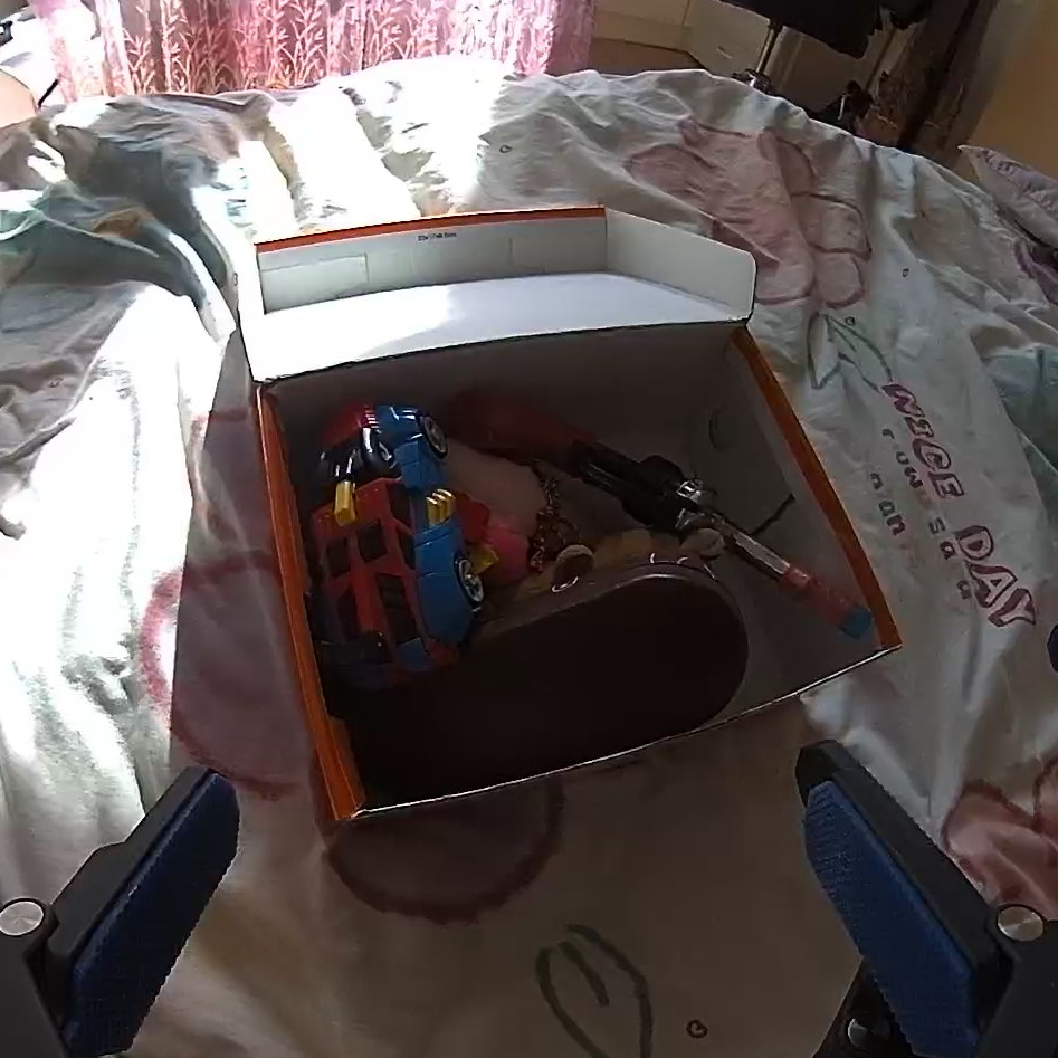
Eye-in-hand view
Query: At what distance from the camera does the orange-and-white cardboard box seen at (x=609, y=321) appear? Round it.
Result: 0.29 m
Query: What depth would a depth sensor at the camera report for the red-and-blue toy car seen at (x=398, y=578)? Round it.
Result: 0.23 m
Query: Width of the red-and-blue toy car seen at (x=398, y=578) please. Round it.
Result: 0.05 m
